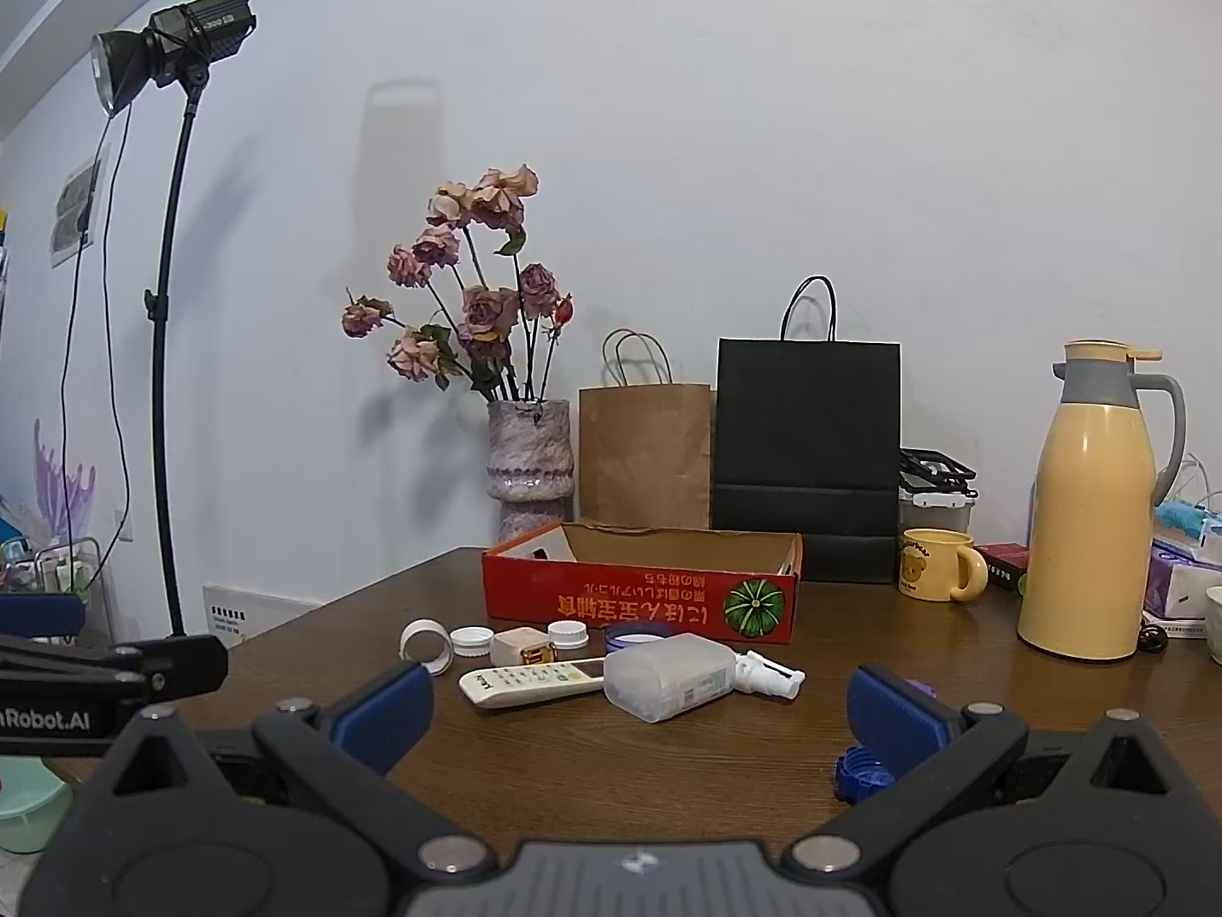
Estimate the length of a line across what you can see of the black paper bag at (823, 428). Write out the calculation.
Physical size ≈ 25.1 cm
Edge pixels: (715, 426), (899, 430)
Apparent size = √((899 - 715)² + (430 - 426)²) = 184 px
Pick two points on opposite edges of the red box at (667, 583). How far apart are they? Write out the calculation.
Physical size ≈ 32.2 cm
Edge pixels: (483, 575), (795, 589)
Apparent size = √((795 - 483)² + (589 - 575)²) = 312 px
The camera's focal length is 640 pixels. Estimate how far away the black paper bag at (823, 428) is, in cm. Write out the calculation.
Depth = focal length × physical size / apparent size = 640 × 25.1 / 184 = 87.3 cm
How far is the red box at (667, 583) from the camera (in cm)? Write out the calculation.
Depth = focal length × physical size / apparent size = 640 × 32.2 / 312 = 66.1 cm
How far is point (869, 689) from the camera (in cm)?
12.0
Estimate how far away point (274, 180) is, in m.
1.066
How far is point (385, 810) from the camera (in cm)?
6.2
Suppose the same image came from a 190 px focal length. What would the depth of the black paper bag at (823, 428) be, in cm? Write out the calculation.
Depth = focal length × physical size / apparent size = 190 × 25.1 / 184 = 25.9 cm
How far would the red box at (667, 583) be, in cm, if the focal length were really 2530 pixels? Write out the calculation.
Depth = focal length × physical size / apparent size = 2530 × 32.2 / 312 = 261.1 cm
